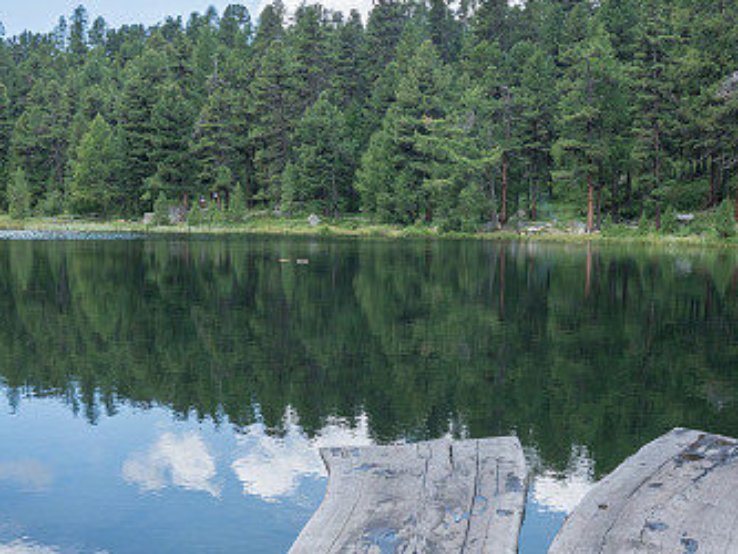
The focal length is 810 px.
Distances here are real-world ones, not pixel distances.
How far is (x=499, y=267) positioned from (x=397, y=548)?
31.4 m

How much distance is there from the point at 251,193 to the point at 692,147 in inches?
1639

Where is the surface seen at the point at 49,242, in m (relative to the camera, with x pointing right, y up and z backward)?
(-20.28, 2.14, -54.31)

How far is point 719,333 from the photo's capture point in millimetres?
17788

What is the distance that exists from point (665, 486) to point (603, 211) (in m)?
61.9

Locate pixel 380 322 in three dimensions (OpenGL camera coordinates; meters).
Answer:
(0.32, -1.10, -19.44)

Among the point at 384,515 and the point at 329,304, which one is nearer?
the point at 384,515

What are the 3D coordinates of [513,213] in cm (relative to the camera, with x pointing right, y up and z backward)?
(1251, 536, -6900)

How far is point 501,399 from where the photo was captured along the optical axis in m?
11.8

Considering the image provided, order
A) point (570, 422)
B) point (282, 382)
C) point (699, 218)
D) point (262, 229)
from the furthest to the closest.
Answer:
point (262, 229) > point (699, 218) > point (282, 382) > point (570, 422)

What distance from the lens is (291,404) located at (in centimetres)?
1184

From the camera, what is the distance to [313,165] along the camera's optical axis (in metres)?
74.7

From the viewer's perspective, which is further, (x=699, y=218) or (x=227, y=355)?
(x=699, y=218)

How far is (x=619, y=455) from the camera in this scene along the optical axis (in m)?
9.15

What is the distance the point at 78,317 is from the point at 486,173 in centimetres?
5138

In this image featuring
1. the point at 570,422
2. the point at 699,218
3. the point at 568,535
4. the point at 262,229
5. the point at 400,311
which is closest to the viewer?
the point at 568,535

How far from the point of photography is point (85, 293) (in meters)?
24.9

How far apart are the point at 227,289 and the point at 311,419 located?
16062 millimetres

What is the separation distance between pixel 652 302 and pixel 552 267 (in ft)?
43.9

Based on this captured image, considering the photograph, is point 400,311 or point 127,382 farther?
point 400,311

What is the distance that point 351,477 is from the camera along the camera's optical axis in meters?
7.13

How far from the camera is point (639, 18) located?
71.4m

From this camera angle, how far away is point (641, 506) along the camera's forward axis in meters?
6.33
